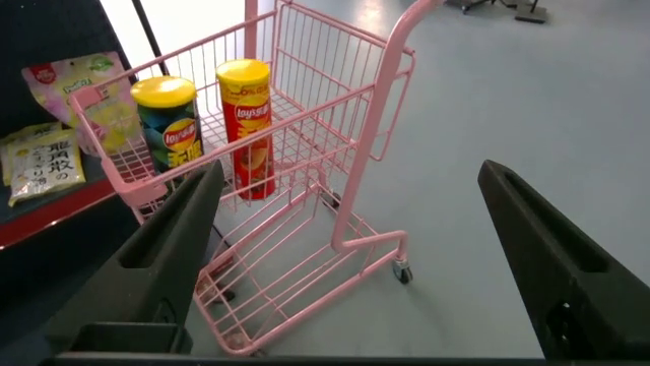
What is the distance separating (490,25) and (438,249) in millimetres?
1846

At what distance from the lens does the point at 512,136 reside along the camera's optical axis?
1471 mm

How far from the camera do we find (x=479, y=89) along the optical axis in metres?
1.70

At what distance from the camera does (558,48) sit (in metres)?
2.01

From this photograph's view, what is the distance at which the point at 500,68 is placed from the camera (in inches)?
72.82

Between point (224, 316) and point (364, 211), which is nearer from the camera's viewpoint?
point (224, 316)

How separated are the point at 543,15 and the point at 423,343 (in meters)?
2.48

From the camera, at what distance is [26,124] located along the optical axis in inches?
31.15

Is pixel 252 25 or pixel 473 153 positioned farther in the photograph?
pixel 473 153

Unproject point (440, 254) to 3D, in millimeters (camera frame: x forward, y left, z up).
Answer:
(1074, -376, -214)

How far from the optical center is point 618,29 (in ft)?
7.14

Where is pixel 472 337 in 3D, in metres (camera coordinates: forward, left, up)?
(0.910, -0.406, -0.403)

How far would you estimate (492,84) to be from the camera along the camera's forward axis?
1.74 m

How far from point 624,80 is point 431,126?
1.18 m

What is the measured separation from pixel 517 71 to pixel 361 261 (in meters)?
1.51

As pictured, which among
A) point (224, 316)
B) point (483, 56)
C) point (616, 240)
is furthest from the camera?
point (483, 56)

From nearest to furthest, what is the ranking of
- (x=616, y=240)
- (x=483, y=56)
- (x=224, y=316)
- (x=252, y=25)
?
(x=252, y=25), (x=224, y=316), (x=616, y=240), (x=483, y=56)

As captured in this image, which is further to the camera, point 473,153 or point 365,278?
point 473,153

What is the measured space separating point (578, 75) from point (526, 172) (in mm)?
923

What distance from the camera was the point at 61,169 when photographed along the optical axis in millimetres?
681

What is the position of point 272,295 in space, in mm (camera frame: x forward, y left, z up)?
(955, 140, -305)

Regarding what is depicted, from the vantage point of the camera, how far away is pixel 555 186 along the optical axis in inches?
50.39

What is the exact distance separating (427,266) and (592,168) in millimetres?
877
